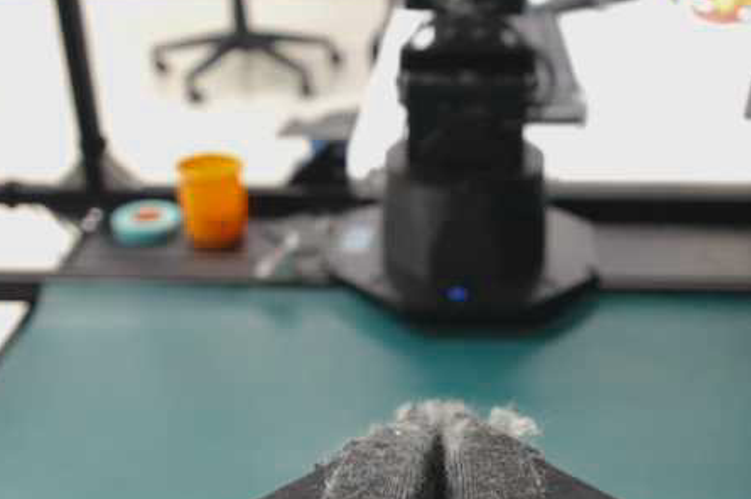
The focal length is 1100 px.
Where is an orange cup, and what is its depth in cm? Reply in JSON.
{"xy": [213, 199], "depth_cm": 91.3}
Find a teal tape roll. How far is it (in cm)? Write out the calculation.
Pixel: (145, 223)
Opposite edges: (108, 222), (181, 222)
Apparent size = 181 − 108 = 73 px
Real size ≈ 6.2 cm
Depth = focal length × real size ÷ apparent size = 1100 × 6.2 ÷ 73 = 93.4 cm
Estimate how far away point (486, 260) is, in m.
0.808
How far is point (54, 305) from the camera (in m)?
0.832
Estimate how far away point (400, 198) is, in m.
0.801
